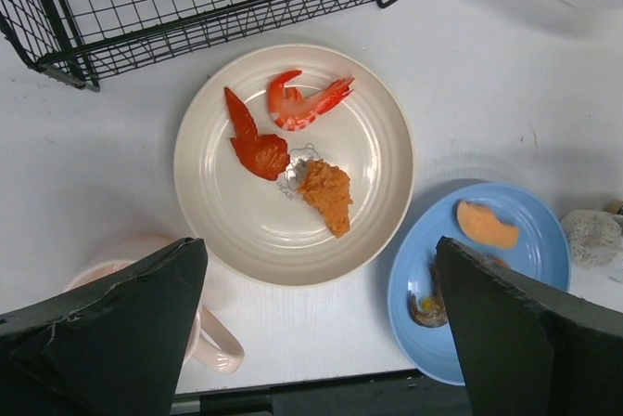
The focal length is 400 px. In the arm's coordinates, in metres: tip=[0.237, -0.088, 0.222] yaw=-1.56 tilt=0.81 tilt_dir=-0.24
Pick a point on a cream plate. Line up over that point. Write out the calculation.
Cream plate: at (264, 232)
Going straight down, the gripper lands at: (263, 196)
Gap right in the picture ~ 0.001 m
Gap up in the picture ~ -0.031 m
Picture right, in the arm's axes = (cos(yaw), sin(yaw)) = (cos(-1.56), sin(-1.56)) = (0.011, -1.000)
Picture up, in the arm's axes = (-sin(yaw), cos(yaw)) = (1.000, 0.011)
Move = gap right * picture right + gap up * picture up = 0.001 * (0.011, -1.000) + (-0.031) * (1.000, 0.011) = (-0.031, -0.001) m
Goal = tip + move = (0.237, -0.088) + (-0.031, -0.001) = (0.206, -0.089) m
Length of the move = sqrt((-0.031)**2 + (-0.001)**2) = 0.031 m
Already lined up (within 0.02 m)? 0.031 >= 0.02, so no
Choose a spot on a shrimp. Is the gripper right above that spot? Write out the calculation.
Shrimp: at (294, 110)
Going straight down, the gripper lands at: (263, 196)
Gap right in the picture ~ 0.025 m
Gap up in the picture ~ 0.072 m
Picture right, in the arm's axes = (cos(yaw), sin(yaw)) = (cos(-1.56), sin(-1.56)) = (0.011, -1.000)
Picture up, in the arm's axes = (-sin(yaw), cos(yaw)) = (1.000, 0.011)
Move = gap right * picture right + gap up * picture up = 0.025 * (0.011, -1.000) + 0.072 * (1.000, 0.011) = (0.072, -0.024) m
Goal = tip + move = (0.237, -0.088) + (0.072, -0.024) = (0.309, -0.112) m
Length of the move = sqrt(0.072**2 + (-0.024)**2) = 0.076 m
Lined up (within 0.02 m)? 0.076 >= 0.02, so no
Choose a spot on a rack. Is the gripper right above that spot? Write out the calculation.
Rack: at (93, 23)
Going straight down, the gripper lands at: (263, 196)
Gap right in the picture ~ -0.128 m
Gap up in the picture ~ 0.133 m
Picture right, in the arm's axes = (cos(yaw), sin(yaw)) = (cos(-1.56), sin(-1.56)) = (0.011, -1.000)
Picture up, in the arm's axes = (-sin(yaw), cos(yaw)) = (1.000, 0.011)
Move = gap right * picture right + gap up * picture up = -0.128 * (0.011, -1.000) + 0.133 * (1.000, 0.011) = (0.132, 0.129) m
Goal = tip + move = (0.237, -0.088) + (0.132, 0.129) = (0.369, 0.041) m
Length of the move = sqrt(0.132**2 + 0.129**2) = 0.185 m
Lined up (within 0.02 m)? 0.185 >= 0.02, so no
